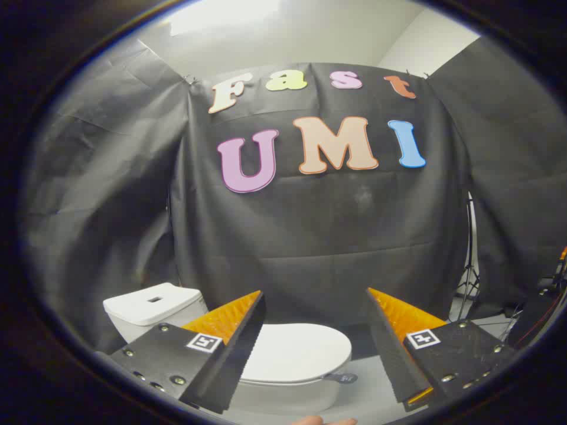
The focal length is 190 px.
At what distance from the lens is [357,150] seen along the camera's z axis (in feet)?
2.63

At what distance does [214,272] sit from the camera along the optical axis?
861 mm

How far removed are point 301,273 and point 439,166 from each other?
92.0 cm

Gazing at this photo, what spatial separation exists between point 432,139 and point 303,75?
2.770 ft

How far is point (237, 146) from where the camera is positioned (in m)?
0.88

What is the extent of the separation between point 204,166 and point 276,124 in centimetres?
42.3

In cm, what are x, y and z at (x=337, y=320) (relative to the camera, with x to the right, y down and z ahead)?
(23.9, 59.9, 76.7)

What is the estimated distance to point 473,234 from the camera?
70.2 centimetres

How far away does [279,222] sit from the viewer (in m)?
0.84

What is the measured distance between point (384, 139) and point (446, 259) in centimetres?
78.4

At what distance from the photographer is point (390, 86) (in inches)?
31.96

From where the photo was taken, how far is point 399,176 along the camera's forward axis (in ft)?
2.55

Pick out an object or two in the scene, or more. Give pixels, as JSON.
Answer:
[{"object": "toilet lid", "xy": [296, 351]}]

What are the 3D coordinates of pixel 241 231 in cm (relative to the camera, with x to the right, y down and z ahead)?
(-18.8, 9.3, 85.3)

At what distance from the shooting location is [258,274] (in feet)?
2.77
